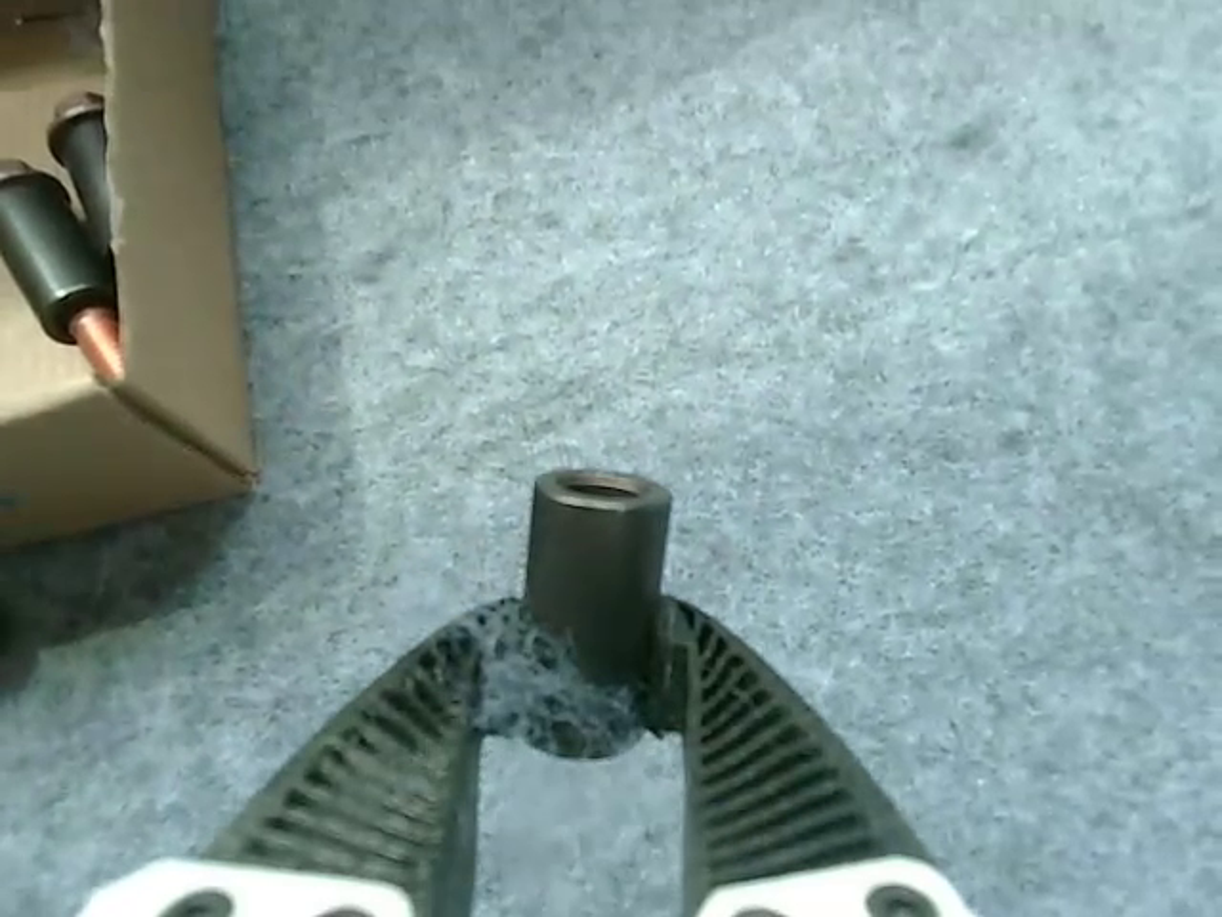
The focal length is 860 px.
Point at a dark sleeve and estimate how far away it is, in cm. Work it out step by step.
Position in the image: (598, 556)
Endpoints: (527, 570), (662, 583)
Apparent span = sqrt((662 - 527)^2 + (583 - 570)^2) = 136 px
True span ≈ 1.7 cm
Distance from the camera = focal length * true span / apparent span = 860 * 1.7 / 136 = 10.8 cm
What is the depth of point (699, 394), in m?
0.186
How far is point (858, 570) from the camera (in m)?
0.171
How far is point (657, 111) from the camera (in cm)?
21.1
